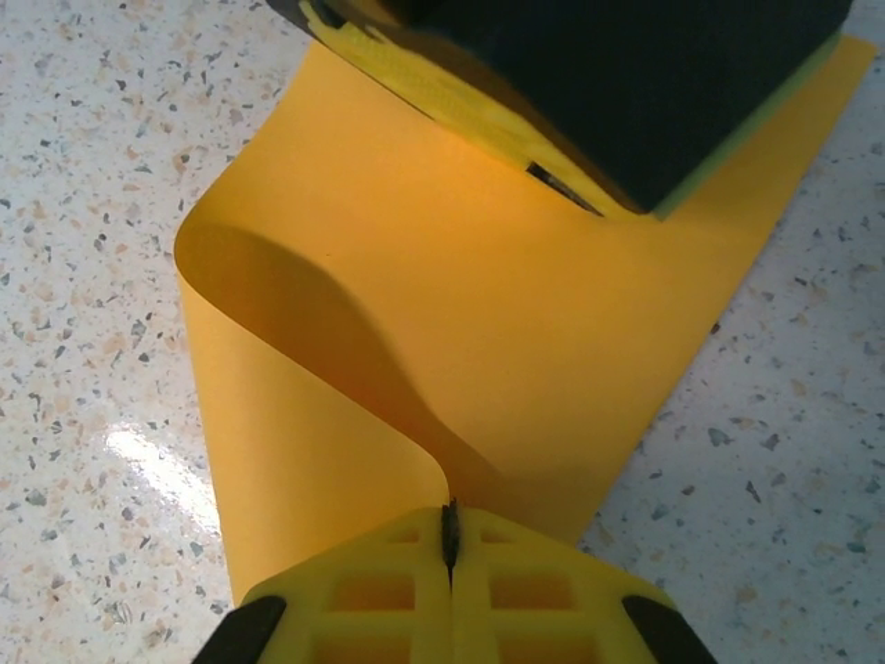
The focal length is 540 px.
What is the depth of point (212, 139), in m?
0.116
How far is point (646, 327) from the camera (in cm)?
10.3
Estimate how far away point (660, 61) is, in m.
0.050
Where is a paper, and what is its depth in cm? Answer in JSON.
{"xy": [419, 328], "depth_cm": 10.1}
